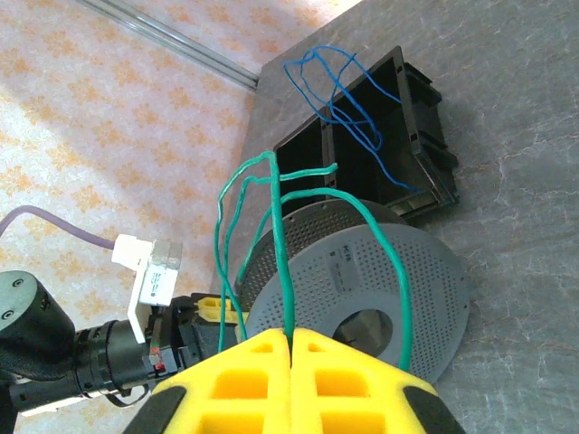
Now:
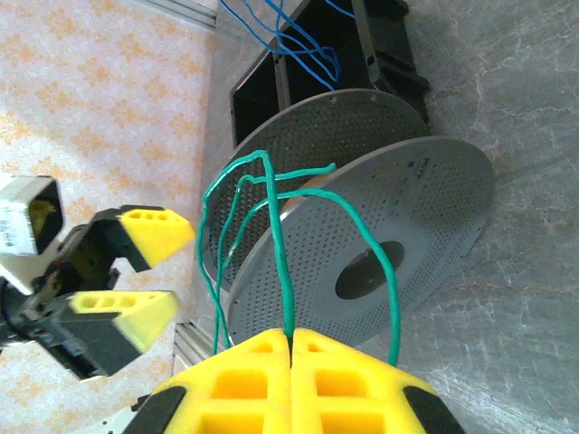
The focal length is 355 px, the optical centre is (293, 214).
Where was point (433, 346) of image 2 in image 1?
[453, 395]
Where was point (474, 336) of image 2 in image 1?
[494, 387]
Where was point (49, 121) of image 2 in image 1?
[98, 154]
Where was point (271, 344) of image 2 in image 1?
on the gripper
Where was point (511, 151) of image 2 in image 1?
[529, 223]
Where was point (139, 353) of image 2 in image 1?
hidden
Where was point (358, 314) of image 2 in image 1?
[395, 351]
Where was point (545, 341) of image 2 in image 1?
[562, 395]
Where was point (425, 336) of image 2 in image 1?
[446, 385]
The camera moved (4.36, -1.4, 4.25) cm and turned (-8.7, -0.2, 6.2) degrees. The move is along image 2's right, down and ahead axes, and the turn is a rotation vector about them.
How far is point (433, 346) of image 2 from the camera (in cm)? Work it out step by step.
Match in image 1: (453, 395)
Lens distortion: small
Without the rotation = (453, 395) rotated by (8.7, 0.2, -6.2) degrees = (460, 315)
Disparity in y = 315 − 346 = -31 px
Pixels from centre = 315 − 214 = 101 px
Depth = (focal length × move down − pixels from centre × move ahead) / disparity = (355 × (-1.4) − 101 × 4.25) / (-31) = (-497 − 429.25) / (-31) = -926.25 / (-31) = 29.9 cm
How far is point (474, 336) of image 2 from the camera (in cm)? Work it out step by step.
Match in image 1: (494, 387)
Lens distortion: small
Without the rotation = (494, 387) rotated by (8.7, 0.2, -6.2) degrees = (498, 304)
Disparity in y = 304 − 336 = -32 px
Pixels from centre = 304 − 214 = 90 px
Depth = (focal length × move down − pixels from centre × move ahead) / disparity = (355 × (-1.4) − 90 × 4.25) / (-32) = (-497 − 382.5) / (-32) = -879.5 / (-32) = 27.5 cm
